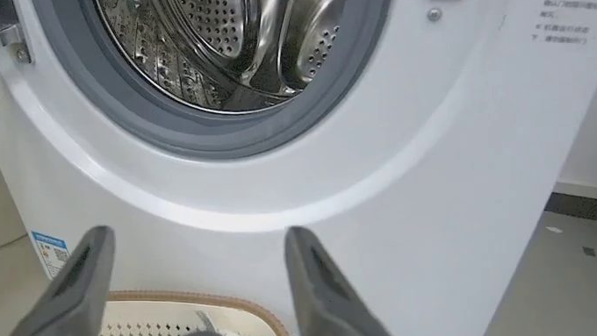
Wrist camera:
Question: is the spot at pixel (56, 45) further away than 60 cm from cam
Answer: No.

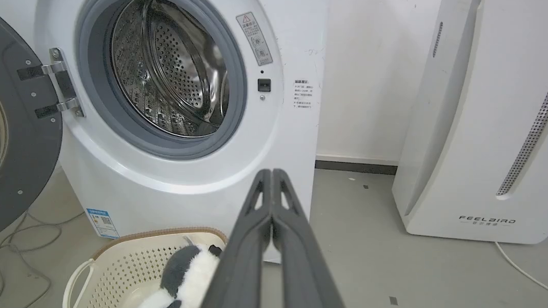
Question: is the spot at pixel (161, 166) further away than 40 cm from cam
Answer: Yes.

